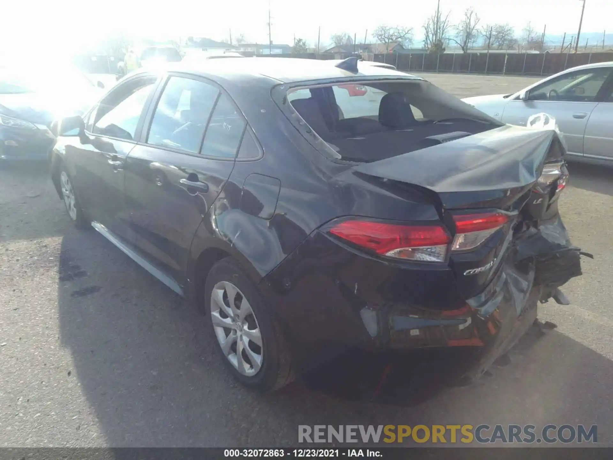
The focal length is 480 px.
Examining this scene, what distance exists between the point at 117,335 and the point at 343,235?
199cm

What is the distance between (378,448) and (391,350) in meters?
0.72

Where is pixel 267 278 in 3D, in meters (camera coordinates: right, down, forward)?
(-0.18, 0.23, 2.22)

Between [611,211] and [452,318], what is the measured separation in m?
4.47

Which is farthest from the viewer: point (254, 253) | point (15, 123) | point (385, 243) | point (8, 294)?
point (15, 123)

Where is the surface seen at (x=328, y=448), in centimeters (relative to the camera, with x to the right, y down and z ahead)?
(11, 107, 235)

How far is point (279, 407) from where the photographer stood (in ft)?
8.39

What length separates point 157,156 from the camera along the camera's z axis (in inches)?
120

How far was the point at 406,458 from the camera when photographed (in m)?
2.27

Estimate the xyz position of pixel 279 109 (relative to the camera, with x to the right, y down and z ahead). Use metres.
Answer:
(-0.13, -0.61, 2.42)

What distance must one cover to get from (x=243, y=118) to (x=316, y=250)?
0.92 m

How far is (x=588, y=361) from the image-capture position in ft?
9.38

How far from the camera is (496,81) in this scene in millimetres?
29250

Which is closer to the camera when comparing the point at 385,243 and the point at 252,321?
the point at 385,243

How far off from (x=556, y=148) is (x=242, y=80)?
5.74ft

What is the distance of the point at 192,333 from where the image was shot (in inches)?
126

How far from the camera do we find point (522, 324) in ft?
7.68

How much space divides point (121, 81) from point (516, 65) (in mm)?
43114

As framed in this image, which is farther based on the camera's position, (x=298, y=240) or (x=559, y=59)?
(x=559, y=59)

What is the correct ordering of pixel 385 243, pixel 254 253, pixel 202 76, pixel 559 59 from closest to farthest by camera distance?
pixel 385 243 < pixel 254 253 < pixel 202 76 < pixel 559 59

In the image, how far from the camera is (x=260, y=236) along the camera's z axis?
225 centimetres

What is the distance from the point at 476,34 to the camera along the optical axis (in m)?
69.5

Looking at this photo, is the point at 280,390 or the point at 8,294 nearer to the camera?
the point at 280,390
